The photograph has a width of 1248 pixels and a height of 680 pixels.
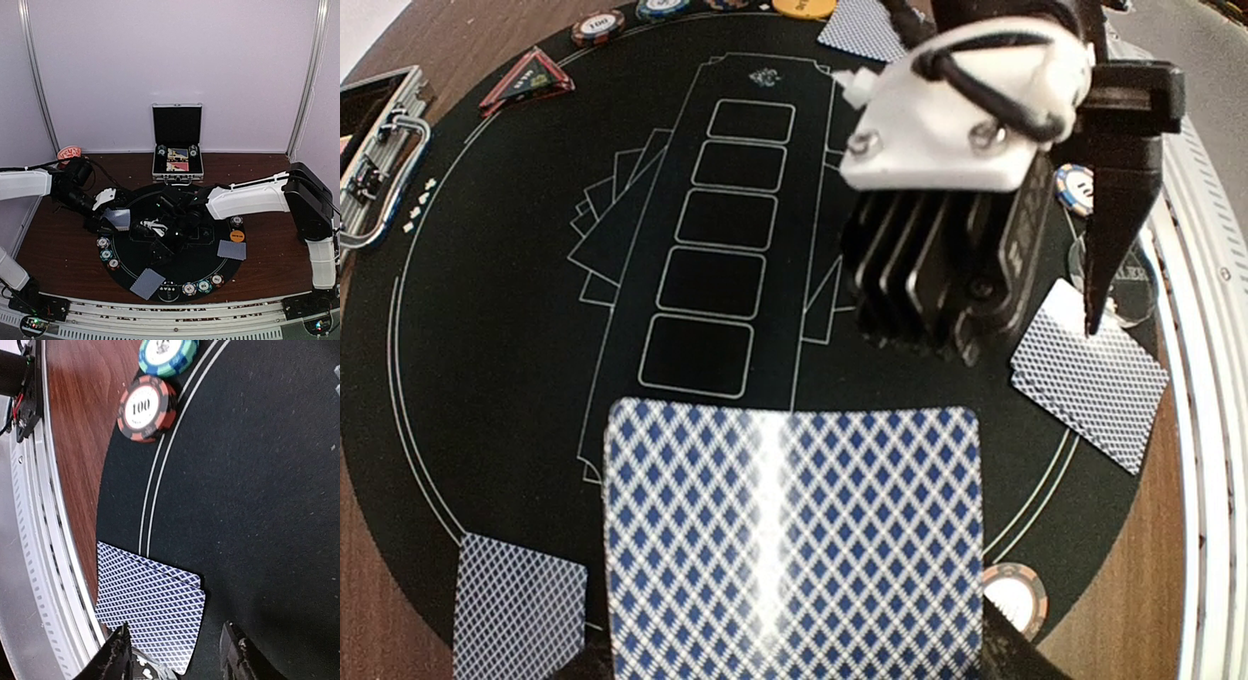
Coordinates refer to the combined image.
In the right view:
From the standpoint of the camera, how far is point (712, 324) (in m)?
0.20

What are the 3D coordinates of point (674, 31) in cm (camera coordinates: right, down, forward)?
(-9.3, -22.8, 27.7)

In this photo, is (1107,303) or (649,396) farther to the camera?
(1107,303)

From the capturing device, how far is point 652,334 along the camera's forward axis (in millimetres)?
201

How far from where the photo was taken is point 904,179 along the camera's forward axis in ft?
0.26

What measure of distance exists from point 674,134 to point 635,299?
0.10 metres

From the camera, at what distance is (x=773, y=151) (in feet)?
0.79

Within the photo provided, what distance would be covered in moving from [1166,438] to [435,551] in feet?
1.20

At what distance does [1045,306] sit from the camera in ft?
0.71

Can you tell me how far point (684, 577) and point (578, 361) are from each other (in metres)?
0.16

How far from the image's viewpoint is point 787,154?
240 mm

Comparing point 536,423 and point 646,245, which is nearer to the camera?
point 536,423

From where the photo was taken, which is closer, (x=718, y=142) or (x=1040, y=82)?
(x=1040, y=82)

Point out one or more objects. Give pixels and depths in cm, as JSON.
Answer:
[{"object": "face-down held card", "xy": [791, 545], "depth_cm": 6.5}]

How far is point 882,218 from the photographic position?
83 millimetres

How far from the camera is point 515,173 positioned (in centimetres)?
22.8

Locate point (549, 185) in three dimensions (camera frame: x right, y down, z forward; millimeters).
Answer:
(-142, -93, 226)

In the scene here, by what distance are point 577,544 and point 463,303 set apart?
0.14 meters
